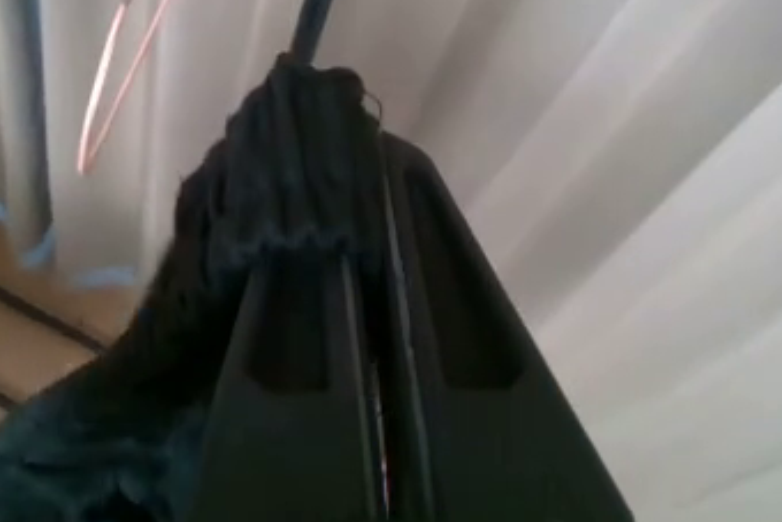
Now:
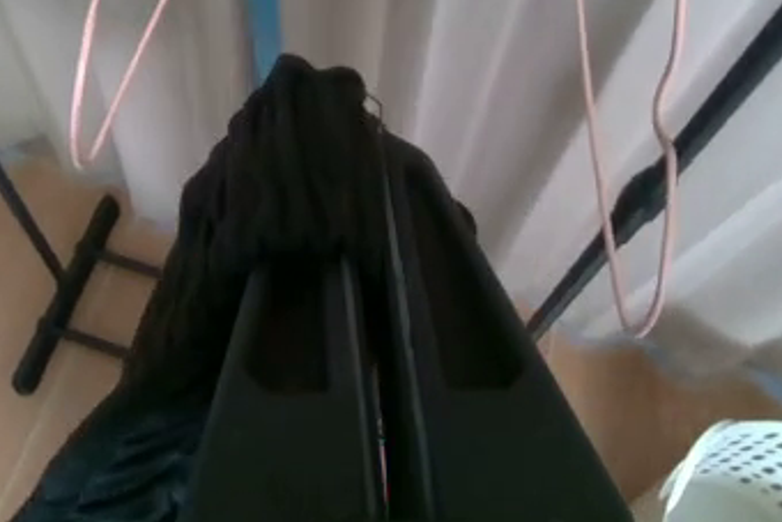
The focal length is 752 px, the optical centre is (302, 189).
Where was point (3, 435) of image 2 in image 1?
out of view
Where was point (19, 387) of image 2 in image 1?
out of view
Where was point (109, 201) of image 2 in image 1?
out of view
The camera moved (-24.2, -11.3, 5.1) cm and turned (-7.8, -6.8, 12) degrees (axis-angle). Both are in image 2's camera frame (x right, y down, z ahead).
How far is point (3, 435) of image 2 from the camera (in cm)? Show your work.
In image 1: out of view, so can't triangulate
Depth by eye ≈ 129.6 cm
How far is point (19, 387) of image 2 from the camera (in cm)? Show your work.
In image 1: out of view, so can't triangulate
Depth by eye ≈ 132.0 cm
